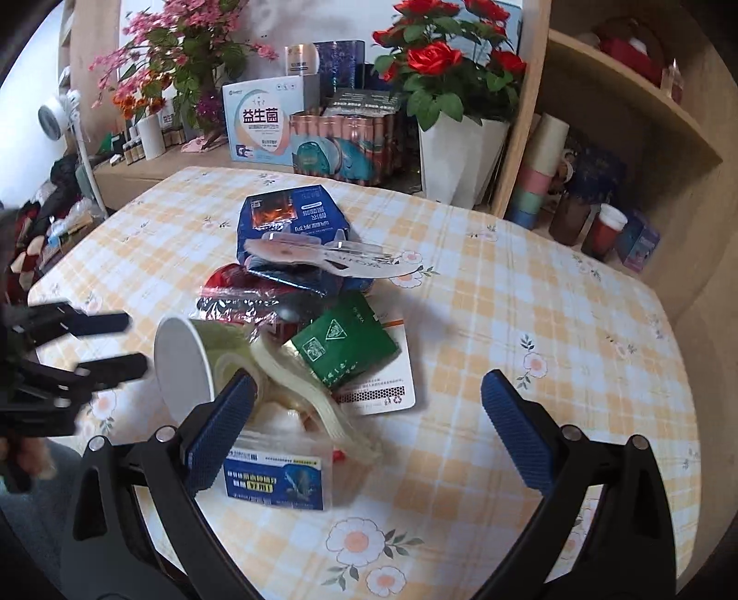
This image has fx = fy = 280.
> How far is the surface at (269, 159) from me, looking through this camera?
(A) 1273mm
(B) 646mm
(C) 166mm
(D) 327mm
B
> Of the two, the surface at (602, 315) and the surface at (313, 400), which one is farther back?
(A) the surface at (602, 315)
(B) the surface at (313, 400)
A
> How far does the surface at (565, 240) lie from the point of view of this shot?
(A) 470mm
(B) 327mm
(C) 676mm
A
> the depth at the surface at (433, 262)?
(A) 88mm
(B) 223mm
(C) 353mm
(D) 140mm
C
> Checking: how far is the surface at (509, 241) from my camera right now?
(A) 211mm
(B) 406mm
B
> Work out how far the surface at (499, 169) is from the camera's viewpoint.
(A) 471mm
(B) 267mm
A
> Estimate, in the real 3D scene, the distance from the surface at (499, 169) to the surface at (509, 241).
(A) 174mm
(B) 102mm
A
